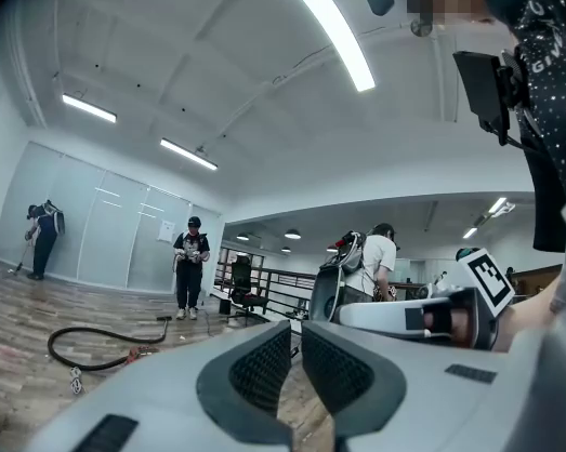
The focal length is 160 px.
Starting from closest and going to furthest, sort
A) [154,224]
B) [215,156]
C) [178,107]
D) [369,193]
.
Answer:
[369,193], [178,107], [154,224], [215,156]

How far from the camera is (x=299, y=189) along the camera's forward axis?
3230 mm

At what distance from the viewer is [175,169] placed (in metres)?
3.865

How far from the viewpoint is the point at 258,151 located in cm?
399.9

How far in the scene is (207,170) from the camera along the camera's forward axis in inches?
175.01

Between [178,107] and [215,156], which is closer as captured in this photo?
[178,107]

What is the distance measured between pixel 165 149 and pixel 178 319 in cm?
398.2

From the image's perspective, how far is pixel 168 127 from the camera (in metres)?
3.187

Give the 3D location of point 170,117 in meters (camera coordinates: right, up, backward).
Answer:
(-2.532, 2.459, -2.970)

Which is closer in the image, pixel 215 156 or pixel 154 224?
pixel 154 224

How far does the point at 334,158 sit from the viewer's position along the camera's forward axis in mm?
2883

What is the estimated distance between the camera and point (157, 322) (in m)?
1.788

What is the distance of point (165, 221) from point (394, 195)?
475.9cm

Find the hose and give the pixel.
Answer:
[51,344]

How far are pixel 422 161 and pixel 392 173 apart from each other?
0.496 metres

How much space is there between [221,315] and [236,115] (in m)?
3.874

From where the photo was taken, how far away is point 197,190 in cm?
429.0

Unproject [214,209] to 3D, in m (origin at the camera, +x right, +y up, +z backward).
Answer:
(-1.993, 0.505, -4.646)
